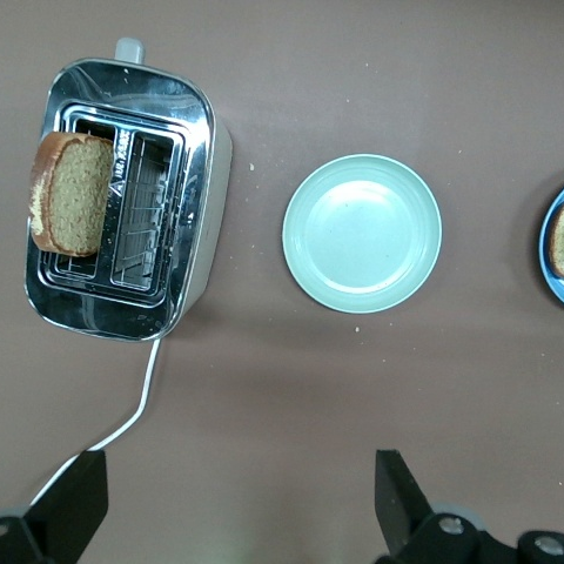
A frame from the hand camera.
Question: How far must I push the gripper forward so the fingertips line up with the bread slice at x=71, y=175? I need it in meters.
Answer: 0.223 meters

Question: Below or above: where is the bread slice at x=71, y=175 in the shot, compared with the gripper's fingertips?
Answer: above

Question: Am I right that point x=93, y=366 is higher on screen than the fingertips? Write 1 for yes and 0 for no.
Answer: 1

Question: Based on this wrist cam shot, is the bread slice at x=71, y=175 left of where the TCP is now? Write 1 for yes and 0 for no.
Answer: 1

